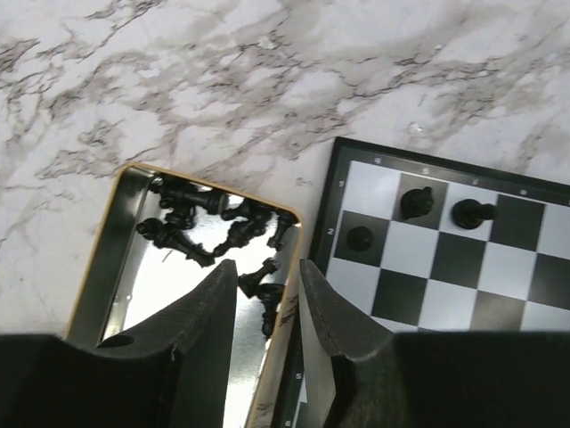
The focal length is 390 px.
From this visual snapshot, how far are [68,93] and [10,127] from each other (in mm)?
50

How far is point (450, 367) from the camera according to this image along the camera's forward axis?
32 mm

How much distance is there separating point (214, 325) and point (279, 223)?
0.17 meters

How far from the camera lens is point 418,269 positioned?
24.8 cm

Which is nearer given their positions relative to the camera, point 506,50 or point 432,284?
point 432,284

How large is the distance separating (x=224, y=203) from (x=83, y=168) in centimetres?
11.0

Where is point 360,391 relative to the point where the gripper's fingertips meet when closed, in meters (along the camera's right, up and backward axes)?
(0.016, -0.002, 0.101)

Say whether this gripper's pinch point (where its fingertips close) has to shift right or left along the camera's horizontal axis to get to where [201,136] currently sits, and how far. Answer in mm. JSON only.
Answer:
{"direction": "left", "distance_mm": 52}

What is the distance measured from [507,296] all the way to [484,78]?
14.8 cm

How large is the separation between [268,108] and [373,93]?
74mm

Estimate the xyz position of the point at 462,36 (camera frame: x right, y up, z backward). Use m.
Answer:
(0.124, 0.124, -0.269)

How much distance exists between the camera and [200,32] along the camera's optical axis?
27.9cm

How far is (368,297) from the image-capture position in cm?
24.9

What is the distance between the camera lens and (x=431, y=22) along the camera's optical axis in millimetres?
271

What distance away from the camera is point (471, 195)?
24.7 centimetres

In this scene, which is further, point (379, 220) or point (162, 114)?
point (162, 114)

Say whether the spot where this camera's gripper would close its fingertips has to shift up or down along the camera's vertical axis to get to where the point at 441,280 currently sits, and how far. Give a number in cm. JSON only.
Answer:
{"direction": "down", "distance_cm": 2.2}

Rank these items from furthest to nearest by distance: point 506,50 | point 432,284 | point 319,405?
point 506,50
point 432,284
point 319,405

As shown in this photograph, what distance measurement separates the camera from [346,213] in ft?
0.83

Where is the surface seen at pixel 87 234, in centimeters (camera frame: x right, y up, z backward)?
(-14.2, -1.5, -27.7)

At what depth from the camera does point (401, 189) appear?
0.822 feet

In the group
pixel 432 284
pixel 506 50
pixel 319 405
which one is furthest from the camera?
pixel 506 50

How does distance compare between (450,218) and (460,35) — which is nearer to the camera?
(450,218)

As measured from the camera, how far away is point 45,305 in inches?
10.90

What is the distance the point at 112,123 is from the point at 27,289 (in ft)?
0.45

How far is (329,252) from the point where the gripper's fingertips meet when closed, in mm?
109

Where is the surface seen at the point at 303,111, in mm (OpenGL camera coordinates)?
(13, 72, -273)
